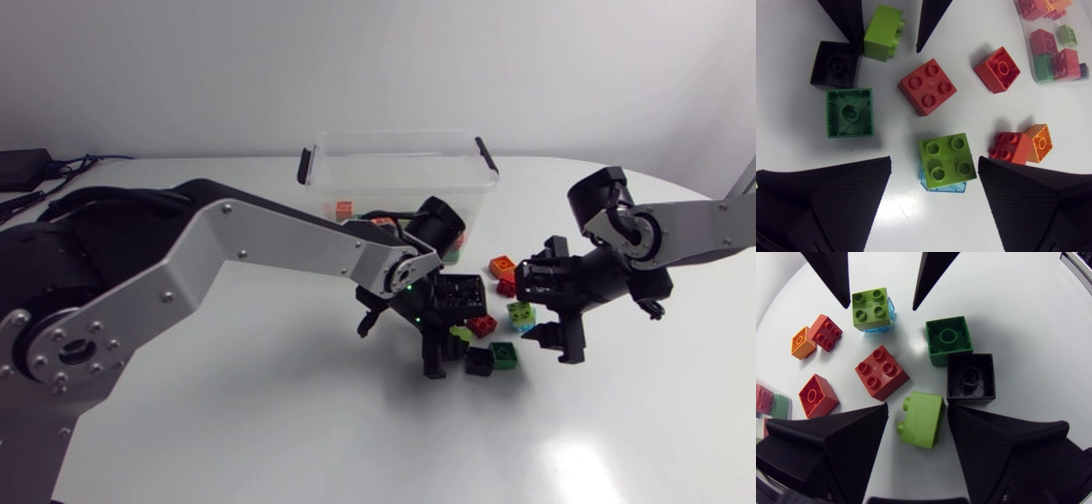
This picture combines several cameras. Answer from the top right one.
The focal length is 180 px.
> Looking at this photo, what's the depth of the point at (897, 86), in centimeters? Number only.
13.9
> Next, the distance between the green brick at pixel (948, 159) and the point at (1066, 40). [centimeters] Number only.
16.5
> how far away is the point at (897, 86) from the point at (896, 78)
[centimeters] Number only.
0.7
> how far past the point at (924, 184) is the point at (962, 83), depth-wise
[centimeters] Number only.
2.7
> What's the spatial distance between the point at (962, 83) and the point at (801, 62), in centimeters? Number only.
14.4
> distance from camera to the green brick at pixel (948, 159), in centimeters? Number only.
11.0
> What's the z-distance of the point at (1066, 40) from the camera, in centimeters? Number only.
12.2
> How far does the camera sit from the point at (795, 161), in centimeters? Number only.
11.7
